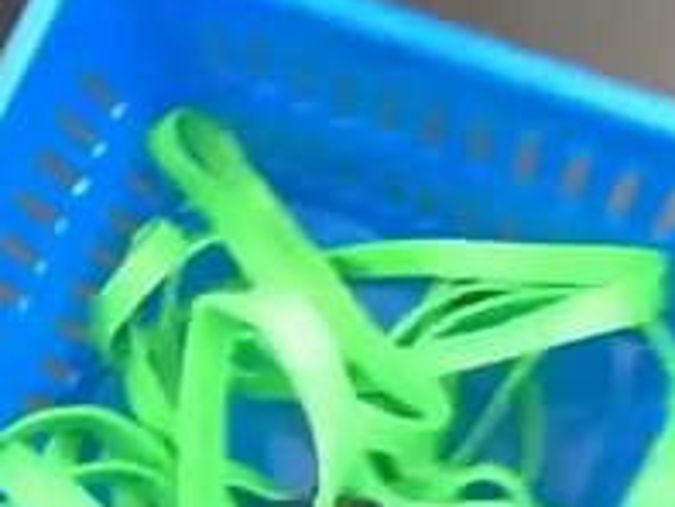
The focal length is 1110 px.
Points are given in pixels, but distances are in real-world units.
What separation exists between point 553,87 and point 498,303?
4.3cm

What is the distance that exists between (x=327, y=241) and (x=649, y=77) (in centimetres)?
6.4

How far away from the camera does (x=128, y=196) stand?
0.19 metres

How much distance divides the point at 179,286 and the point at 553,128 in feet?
0.23

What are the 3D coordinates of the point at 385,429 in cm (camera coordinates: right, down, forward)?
(0.7, 2.7, 17.0)

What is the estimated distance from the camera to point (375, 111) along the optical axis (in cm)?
17.0

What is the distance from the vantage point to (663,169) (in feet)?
0.50

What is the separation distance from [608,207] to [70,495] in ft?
0.31

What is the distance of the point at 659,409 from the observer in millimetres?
165

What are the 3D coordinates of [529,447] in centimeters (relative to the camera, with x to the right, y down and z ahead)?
(3.1, 3.2, 18.7)

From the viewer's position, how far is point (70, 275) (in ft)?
0.60

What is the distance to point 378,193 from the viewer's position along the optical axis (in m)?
0.19

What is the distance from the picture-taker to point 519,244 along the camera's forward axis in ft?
0.60

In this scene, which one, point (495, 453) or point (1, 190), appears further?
point (495, 453)

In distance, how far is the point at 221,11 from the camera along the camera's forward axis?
16.4 cm

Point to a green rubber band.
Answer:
(313, 368)
